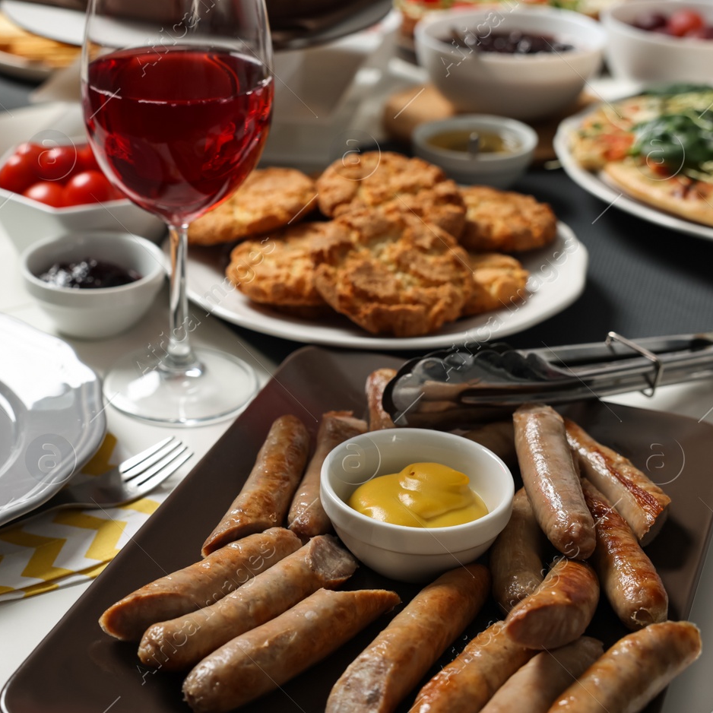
A grasp on the white ceramic bowl near (413, 540) requires a jaw opening of about 7.2 cm.
The straight-line distance between the grilled sausage near (247, 606) and the wine glass near (176, 132) is 21.8 cm.
